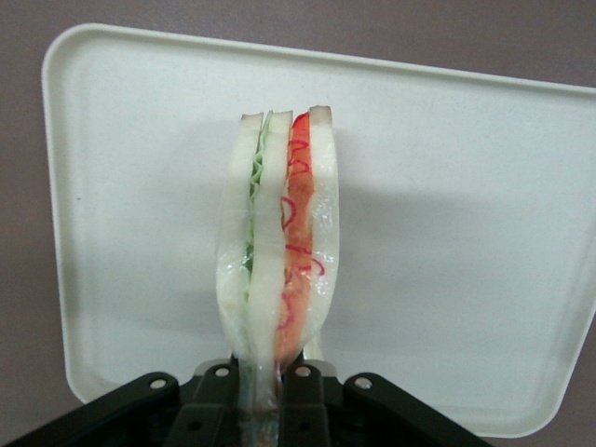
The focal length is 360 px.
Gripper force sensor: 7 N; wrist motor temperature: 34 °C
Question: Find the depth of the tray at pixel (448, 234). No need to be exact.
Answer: 25 cm.

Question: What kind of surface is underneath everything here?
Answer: A plain brownish-grey surface

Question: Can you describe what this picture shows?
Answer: A black gripper is at a wrapped sandwich with green and reddish-orange fillings, above an off-white tray with rounded corners.

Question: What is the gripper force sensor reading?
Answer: The gripper force sensor reads 7 N.

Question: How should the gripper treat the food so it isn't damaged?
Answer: Hold it gently, because squeezing hard could crush the soft bread and push out the filling.

